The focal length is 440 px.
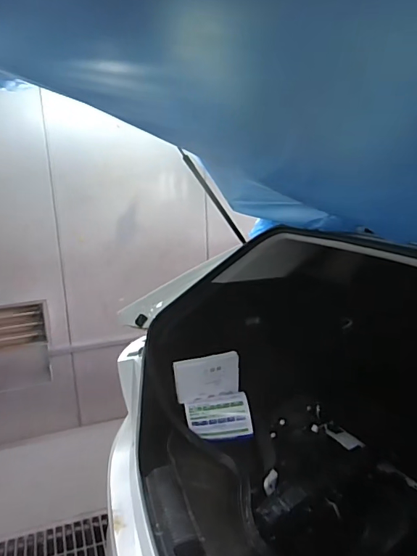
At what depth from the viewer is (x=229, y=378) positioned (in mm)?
1509

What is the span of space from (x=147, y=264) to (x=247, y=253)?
1.429 meters

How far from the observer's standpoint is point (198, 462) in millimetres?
1381

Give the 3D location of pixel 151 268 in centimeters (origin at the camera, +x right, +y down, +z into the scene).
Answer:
(-36.9, -5.9, 285.3)

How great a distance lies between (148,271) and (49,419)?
43.31 inches

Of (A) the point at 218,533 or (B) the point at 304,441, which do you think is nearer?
(A) the point at 218,533

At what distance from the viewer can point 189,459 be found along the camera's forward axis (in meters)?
1.392

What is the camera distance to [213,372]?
1.496 m

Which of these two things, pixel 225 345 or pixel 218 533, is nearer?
pixel 218 533

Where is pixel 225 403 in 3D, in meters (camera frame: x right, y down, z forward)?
(0.055, 0.428, 1.508)

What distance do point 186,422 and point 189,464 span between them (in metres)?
0.148

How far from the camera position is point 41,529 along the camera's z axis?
2.001m

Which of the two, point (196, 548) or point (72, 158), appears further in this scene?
point (72, 158)

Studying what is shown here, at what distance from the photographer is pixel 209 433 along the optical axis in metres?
1.478

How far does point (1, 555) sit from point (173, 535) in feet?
3.958

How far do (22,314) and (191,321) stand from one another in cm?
144.5

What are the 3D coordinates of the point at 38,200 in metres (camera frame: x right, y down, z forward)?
(-0.980, -0.446, 2.497)

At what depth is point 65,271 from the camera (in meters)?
2.604

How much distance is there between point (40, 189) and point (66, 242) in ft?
1.088

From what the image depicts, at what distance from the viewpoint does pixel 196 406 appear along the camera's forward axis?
1490 millimetres

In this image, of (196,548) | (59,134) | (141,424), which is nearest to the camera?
(196,548)

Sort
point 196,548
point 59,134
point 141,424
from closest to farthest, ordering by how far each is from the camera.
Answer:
point 196,548 → point 141,424 → point 59,134

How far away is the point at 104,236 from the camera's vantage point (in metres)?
2.662
